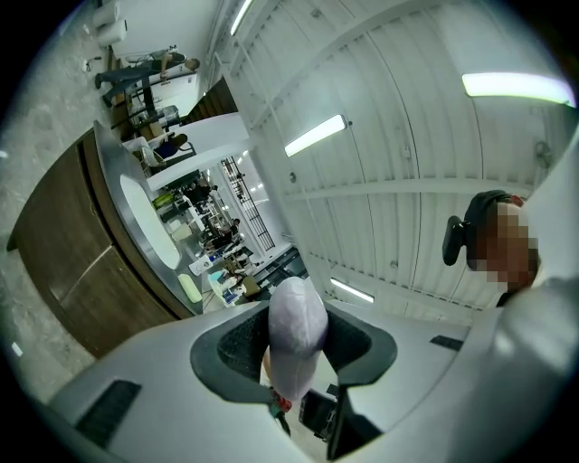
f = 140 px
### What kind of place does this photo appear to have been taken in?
It appears to be a large indoor workspace with a white ribbed ceiling and long light fixtures.

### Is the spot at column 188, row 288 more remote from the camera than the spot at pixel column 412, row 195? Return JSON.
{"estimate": false}

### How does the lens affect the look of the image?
The wide fisheye lens bends straight lines and leaves the corners dark.

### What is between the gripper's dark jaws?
A pale, whitish-pink rounded object

